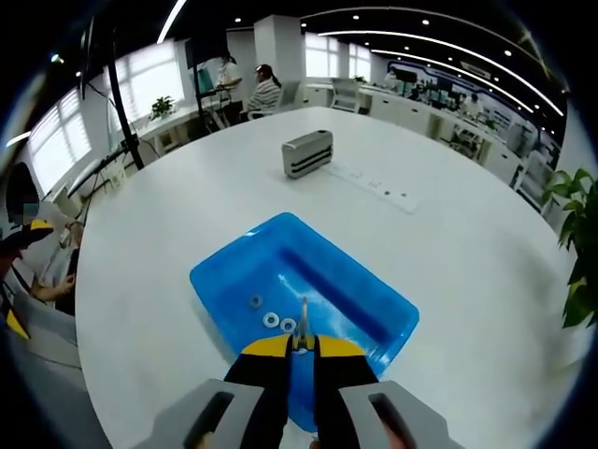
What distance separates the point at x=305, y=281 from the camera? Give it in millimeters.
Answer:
206 millimeters
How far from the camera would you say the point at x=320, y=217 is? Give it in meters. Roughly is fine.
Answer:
0.28 meters
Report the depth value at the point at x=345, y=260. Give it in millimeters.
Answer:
168 millimeters
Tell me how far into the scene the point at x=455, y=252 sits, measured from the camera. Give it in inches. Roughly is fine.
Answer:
9 inches
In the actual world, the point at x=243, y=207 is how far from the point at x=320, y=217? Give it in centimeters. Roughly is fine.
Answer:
12 centimeters
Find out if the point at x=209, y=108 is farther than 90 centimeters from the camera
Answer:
yes
